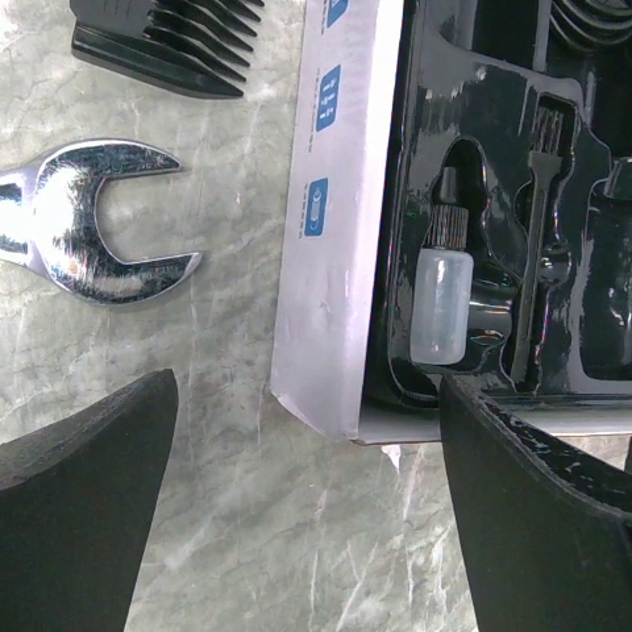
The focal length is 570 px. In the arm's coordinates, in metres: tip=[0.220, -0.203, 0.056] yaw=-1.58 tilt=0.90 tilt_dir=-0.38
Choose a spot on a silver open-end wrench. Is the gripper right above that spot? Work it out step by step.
Silver open-end wrench: at (15, 216)
Going straight down, the gripper lands at: (305, 386)
Offset right in the picture ≈ -0.069 m
Offset up in the picture ≈ 0.044 m
Picture right, in the arm's axes = (cos(yaw), sin(yaw)) = (cos(-1.58), sin(-1.58)) = (-0.009, -1.000)
Picture up, in the arm's axes = (-sin(yaw), cos(yaw)) = (1.000, -0.009)
Move = offset right × picture right + offset up × picture up = -0.069 × (-0.009, -1.000) + 0.044 × (1.000, -0.009) = (0.045, 0.069) m
Target = tip + move = (0.220, -0.203) + (0.045, 0.069) = (0.265, -0.134) m
Length of the move = √(0.045² + 0.069²) = 0.082 m
Lined up (within 0.02 m)? 0.082 ≥ 0.02, so no
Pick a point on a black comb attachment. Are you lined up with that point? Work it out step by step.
Black comb attachment: at (173, 42)
Going straight down, the gripper lands at: (305, 386)
Offset right in the picture ≈ -0.029 m
Offset up in the picture ≈ 0.095 m
Picture right, in the arm's axes = (cos(yaw), sin(yaw)) = (cos(-1.58), sin(-1.58)) = (-0.009, -1.000)
Picture up, in the arm's axes = (-sin(yaw), cos(yaw)) = (1.000, -0.009)
Move = offset right × picture right + offset up × picture up = -0.029 × (-0.009, -1.000) + 0.095 × (1.000, -0.009) = (0.095, 0.028) m
Target = tip + move = (0.220, -0.203) + (0.095, 0.028) = (0.315, -0.175) m
Length of the move = √(0.095² + 0.028²) = 0.099 m
Lined up (within 0.02 m)? 0.099 ≥ 0.02, so no
